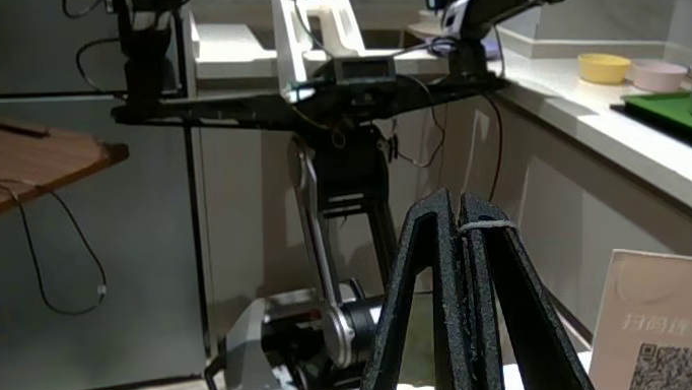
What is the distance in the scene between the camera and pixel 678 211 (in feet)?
3.235

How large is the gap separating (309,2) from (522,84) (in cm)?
47.9

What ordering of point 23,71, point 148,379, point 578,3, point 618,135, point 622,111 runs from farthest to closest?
point 148,379
point 578,3
point 23,71
point 622,111
point 618,135

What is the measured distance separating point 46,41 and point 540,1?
99.8 centimetres

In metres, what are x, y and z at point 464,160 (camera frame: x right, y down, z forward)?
(0.313, -0.085, 1.727)

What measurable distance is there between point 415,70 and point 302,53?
0.269 m

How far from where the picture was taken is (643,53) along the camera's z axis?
68.69 inches

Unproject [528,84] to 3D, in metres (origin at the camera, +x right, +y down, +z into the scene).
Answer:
(0.398, -0.236, 1.429)

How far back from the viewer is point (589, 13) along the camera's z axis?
5.500 ft

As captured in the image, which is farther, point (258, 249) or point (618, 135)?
point (258, 249)

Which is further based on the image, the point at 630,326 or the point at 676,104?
the point at 676,104

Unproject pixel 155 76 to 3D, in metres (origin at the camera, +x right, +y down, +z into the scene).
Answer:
(-0.327, -0.202, 1.198)

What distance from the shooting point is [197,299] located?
5.908 ft

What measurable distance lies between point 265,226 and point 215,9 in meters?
0.655

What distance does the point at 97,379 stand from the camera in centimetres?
180.1

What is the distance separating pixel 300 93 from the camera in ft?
4.119

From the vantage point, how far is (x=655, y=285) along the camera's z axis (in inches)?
14.58

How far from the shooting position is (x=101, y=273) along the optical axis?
165.9 centimetres

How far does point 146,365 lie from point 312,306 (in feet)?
1.729

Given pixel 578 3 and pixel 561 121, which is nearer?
pixel 561 121

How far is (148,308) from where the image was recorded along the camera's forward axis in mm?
1772

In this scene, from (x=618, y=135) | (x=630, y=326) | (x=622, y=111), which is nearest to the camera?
(x=630, y=326)

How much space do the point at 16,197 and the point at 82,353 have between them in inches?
37.54
